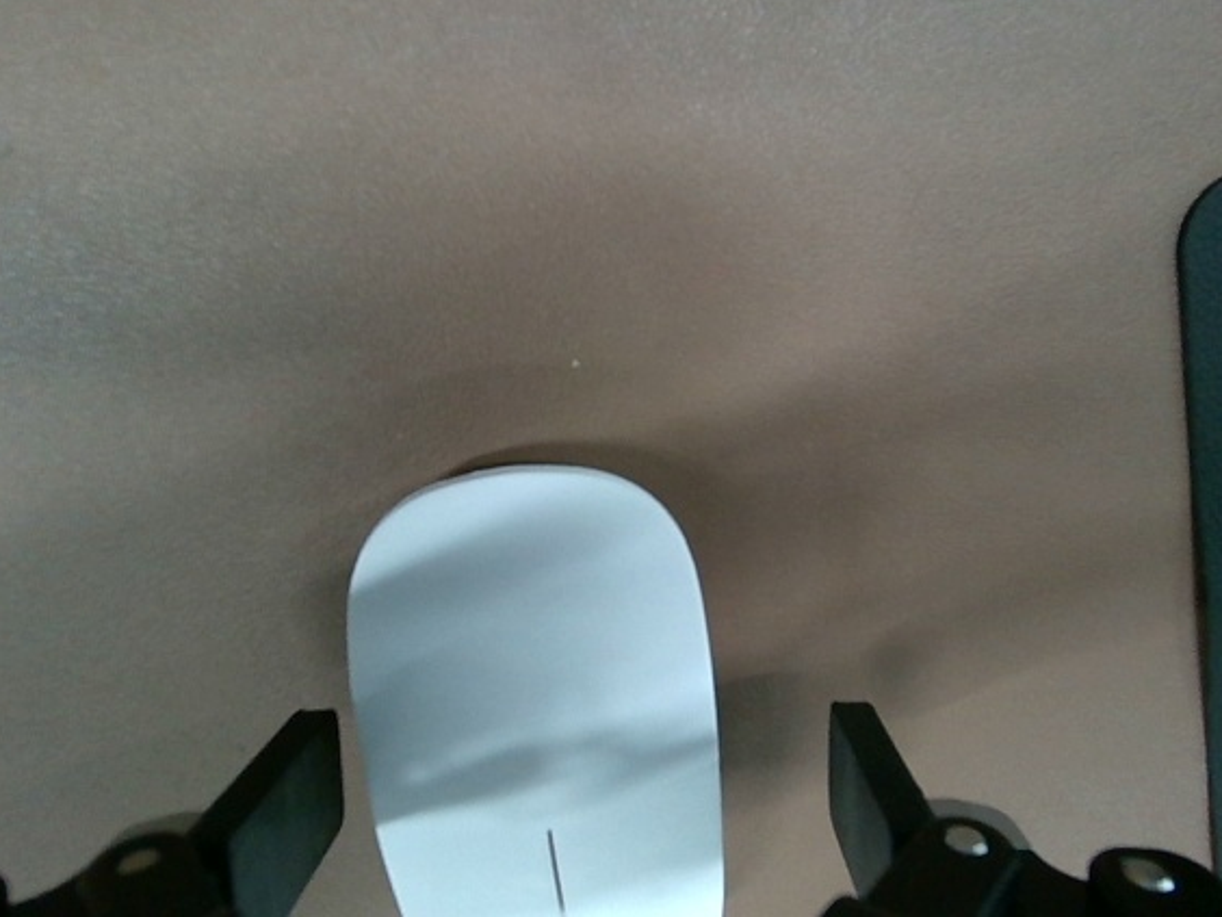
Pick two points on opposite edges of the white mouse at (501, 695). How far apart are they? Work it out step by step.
Actual size ≈ 5.9 cm
Edges: (355, 700), (714, 688)
Size in the image = √((714 - 355)² + (700 - 688)²) = 359 px
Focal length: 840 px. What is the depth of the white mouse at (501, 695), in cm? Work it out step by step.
Depth = focal length · actual size / size in the image = 840 · 5.9 / 359 = 13.8 cm
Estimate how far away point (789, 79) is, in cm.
12.3
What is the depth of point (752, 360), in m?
0.137
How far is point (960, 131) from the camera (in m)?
0.127
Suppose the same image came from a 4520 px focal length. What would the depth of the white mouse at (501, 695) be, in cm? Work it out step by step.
Depth = focal length · actual size / size in the image = 4520 · 5.9 / 359 = 74.3 cm
